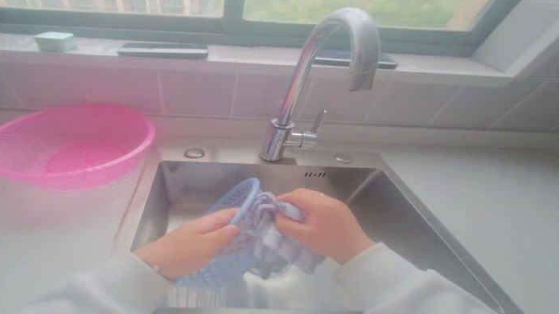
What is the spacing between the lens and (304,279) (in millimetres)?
548

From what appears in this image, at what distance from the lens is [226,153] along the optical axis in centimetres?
134.2

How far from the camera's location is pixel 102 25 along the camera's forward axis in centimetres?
48.4

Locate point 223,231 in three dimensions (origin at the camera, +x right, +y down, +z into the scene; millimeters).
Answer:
(-65, 114, 288)

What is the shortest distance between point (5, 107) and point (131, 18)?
38.5cm

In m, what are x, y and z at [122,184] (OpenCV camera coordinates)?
(-0.270, 0.066, 0.393)

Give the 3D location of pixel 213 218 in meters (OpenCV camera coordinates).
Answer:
(-0.077, 0.095, 0.288)

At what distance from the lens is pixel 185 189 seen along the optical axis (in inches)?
22.02

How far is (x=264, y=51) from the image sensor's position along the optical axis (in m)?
0.535

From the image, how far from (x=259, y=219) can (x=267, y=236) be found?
29 mm

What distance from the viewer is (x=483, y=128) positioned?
0.687 m

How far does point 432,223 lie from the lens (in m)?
0.492

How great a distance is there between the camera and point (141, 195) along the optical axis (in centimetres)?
38.3

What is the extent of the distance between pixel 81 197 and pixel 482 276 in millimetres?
584

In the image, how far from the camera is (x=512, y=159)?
0.720 m

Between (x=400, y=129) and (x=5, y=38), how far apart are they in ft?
2.893
